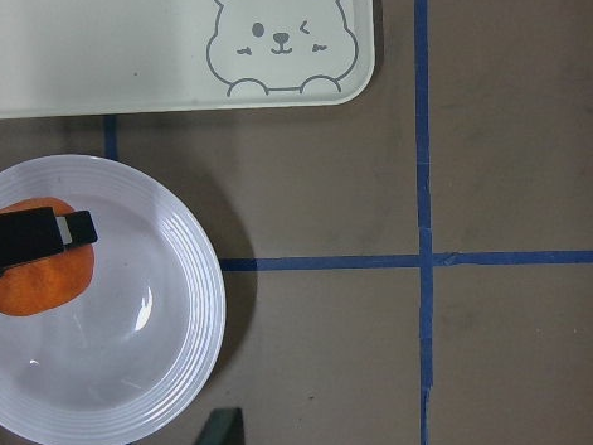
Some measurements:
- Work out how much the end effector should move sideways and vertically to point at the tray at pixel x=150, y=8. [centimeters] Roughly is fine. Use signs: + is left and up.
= +19, +18
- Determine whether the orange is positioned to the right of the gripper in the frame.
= No
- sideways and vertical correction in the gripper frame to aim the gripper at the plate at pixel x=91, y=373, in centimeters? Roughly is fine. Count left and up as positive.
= +24, -10
